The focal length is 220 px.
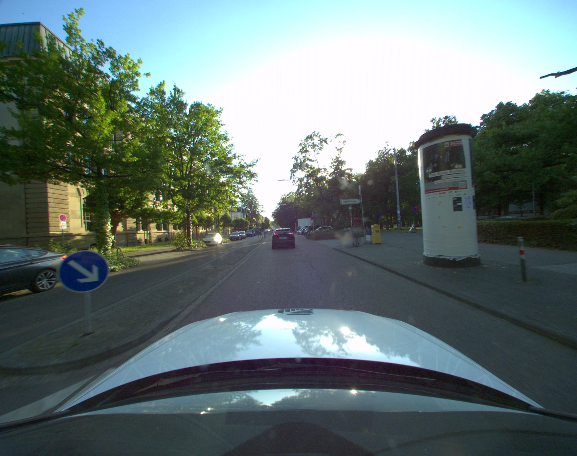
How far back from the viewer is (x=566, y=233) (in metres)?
7.77

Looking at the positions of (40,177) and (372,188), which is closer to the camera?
(40,177)

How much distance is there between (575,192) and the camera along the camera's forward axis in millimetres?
10443

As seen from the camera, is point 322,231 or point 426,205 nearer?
point 426,205

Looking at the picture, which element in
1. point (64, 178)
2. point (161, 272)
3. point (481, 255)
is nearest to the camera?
point (481, 255)

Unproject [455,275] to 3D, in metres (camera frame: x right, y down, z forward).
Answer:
(4.19, 1.25, 5.56)

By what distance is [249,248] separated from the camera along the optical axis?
1789cm

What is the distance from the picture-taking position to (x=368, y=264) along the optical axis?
841 cm

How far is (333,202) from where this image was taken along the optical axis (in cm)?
2968

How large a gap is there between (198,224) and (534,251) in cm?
3994

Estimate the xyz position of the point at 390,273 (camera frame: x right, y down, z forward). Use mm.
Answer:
(3103, 1447, 6827)

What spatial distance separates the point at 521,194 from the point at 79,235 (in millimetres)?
50238

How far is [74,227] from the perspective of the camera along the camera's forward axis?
20404 millimetres

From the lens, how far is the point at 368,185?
2969 centimetres

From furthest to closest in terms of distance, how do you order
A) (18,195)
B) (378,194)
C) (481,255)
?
(378,194)
(18,195)
(481,255)

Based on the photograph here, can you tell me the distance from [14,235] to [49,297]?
68.3 ft

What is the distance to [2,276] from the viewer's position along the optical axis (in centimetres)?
566

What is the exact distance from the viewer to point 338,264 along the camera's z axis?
8.64 m

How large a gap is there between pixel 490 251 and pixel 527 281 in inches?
175

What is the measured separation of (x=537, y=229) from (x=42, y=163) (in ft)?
65.7

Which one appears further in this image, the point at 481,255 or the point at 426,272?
the point at 481,255

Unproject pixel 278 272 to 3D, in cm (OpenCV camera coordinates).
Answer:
(-49, 155, 742)

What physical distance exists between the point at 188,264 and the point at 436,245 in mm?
10428
